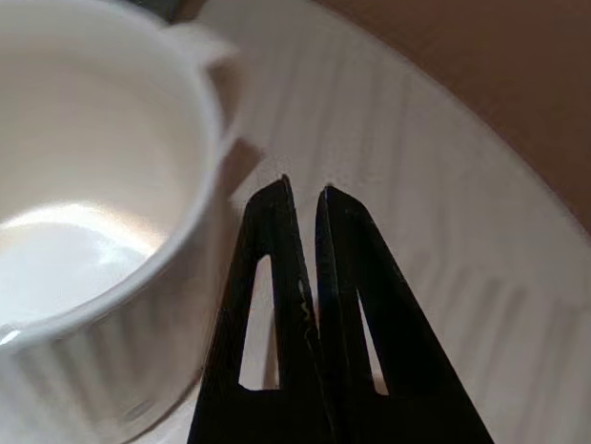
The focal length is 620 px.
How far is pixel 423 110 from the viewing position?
0.265 meters

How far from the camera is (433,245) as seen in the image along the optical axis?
228 millimetres

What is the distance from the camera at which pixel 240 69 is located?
10.20 inches

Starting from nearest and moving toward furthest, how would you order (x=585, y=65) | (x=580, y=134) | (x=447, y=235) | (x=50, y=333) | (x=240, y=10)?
(x=50, y=333) → (x=447, y=235) → (x=240, y=10) → (x=585, y=65) → (x=580, y=134)

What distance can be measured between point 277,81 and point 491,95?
0.150 m

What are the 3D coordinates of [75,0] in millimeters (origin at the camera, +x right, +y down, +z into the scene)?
(-51, -51, 138)

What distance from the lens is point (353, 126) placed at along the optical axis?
0.254m

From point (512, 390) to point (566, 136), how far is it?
0.207m

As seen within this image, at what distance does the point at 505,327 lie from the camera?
214 mm

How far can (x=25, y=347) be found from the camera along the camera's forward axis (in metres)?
0.101

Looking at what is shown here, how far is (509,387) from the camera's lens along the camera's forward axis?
0.202m

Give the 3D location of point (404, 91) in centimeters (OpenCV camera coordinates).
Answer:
(4.7, -5.7, 27.0)

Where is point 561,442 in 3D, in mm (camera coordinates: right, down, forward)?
(83, 69, 194)

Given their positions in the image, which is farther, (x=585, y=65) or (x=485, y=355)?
(x=585, y=65)

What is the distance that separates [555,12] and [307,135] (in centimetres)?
14.8

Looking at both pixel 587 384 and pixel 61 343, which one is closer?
pixel 61 343

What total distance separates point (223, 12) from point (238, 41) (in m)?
0.020

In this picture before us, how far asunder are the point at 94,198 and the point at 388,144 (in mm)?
119

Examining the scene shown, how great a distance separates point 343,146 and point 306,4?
8.6cm

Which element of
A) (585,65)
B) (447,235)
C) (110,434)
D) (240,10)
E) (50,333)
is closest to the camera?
(50,333)

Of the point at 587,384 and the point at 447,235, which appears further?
the point at 447,235

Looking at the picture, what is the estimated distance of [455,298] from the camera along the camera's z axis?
0.217 m

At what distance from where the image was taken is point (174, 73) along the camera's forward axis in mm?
137
